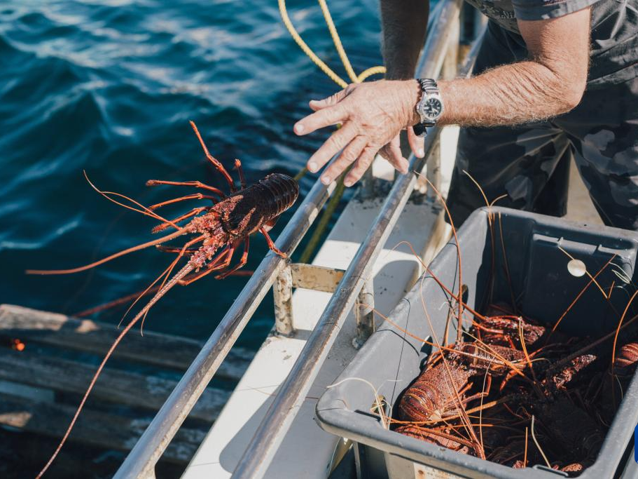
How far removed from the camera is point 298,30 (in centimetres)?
847

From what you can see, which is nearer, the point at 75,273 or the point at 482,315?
the point at 482,315

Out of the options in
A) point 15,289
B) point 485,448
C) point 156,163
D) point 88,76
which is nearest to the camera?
point 485,448

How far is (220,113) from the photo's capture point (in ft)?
23.1

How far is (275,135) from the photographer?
22.1 feet

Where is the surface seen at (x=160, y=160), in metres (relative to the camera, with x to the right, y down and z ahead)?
(-1.51, -0.76, 6.37)

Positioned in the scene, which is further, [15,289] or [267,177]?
[15,289]

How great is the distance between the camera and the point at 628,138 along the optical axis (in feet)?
8.45

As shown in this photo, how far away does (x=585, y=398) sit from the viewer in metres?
2.33

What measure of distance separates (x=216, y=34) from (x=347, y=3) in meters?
1.82

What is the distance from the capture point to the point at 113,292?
5165 mm

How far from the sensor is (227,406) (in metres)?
2.50

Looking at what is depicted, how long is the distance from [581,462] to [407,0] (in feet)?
6.78

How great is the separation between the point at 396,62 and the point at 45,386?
301 cm

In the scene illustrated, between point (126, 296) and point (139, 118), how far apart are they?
102 inches

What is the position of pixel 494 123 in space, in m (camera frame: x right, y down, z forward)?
(0.59, -0.39, 2.23)

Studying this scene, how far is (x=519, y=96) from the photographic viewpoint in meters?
2.16

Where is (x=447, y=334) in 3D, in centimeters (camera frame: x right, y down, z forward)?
(50, 37, 256)

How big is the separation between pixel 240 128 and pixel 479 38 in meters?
3.42

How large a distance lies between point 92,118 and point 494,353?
18.6ft

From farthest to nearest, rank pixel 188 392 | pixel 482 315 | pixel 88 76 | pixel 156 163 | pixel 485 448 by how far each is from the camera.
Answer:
pixel 88 76
pixel 156 163
pixel 482 315
pixel 485 448
pixel 188 392

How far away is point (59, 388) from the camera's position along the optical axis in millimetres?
4260
